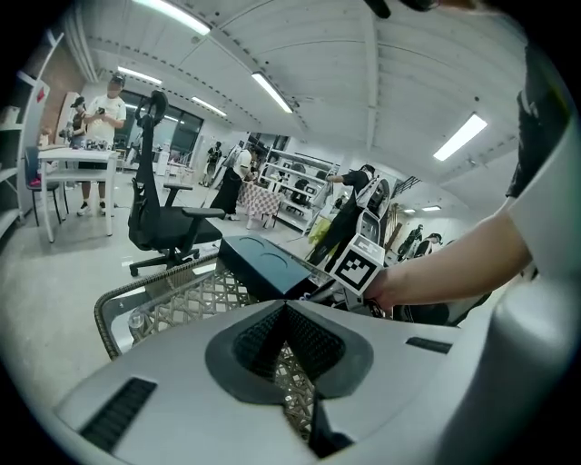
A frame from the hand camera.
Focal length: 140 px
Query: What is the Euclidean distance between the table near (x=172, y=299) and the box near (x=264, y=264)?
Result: 0.227 m
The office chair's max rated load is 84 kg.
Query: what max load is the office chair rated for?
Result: 84 kg
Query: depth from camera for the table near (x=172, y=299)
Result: 0.219 m
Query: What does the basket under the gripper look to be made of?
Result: It looks like woven wicker or a similar lattice material.
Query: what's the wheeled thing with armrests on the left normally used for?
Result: sitting on
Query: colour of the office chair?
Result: black
